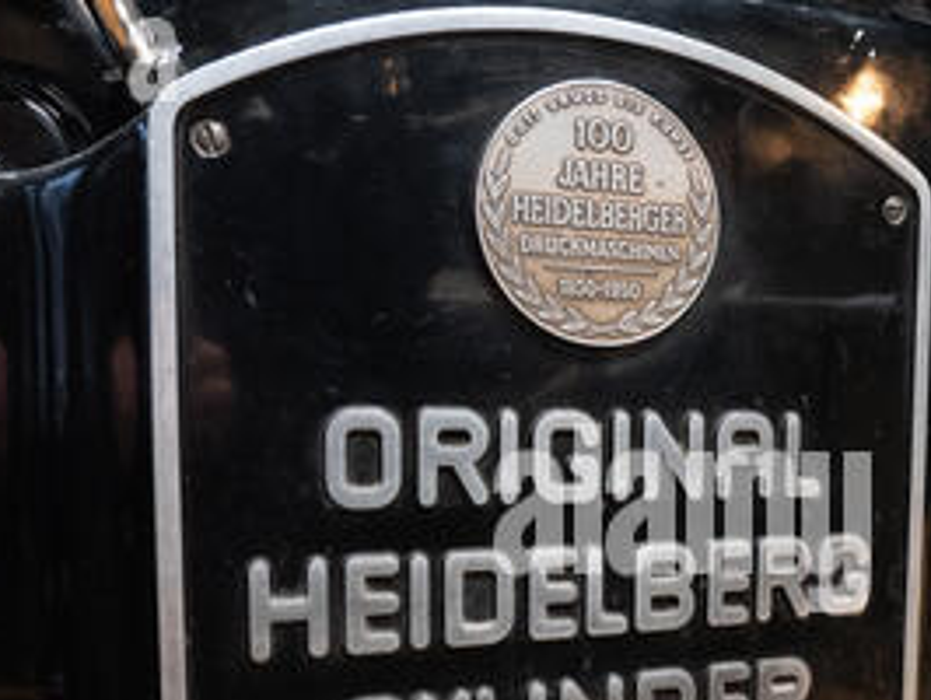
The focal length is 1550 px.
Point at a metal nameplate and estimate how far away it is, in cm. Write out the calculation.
Pixel: (596, 211)
Opposite edges: (554, 89), (642, 341)
Size in the image = √((642 - 554)² + (341 - 89)²) = 267 px
Physical size ≈ 10.8 cm
Distance from the camera = focal length · physical size / size in the image = 1550 · 10.8 / 267 = 62.7 cm
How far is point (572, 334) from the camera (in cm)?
62.8
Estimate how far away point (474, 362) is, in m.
0.614
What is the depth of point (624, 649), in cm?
65.2
